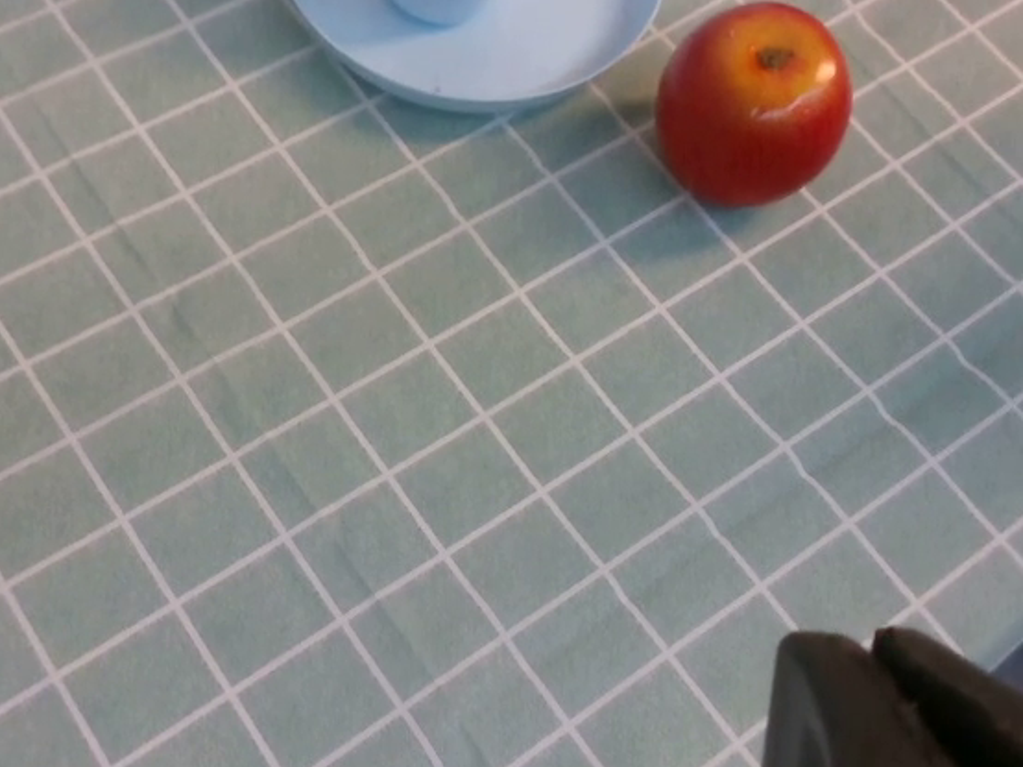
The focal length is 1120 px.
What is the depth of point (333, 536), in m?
0.439
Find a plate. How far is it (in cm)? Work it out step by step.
Pixel: (541, 39)
Edge pixels: (322, 44), (632, 44)
Apparent size = 632 − 322 = 310 px
Physical size ≈ 14.5 cm
Depth = focal length × physical size ÷ apparent size = 1120 × 14.5 ÷ 310 = 52.4 cm
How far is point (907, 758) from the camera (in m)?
0.088
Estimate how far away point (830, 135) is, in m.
0.481
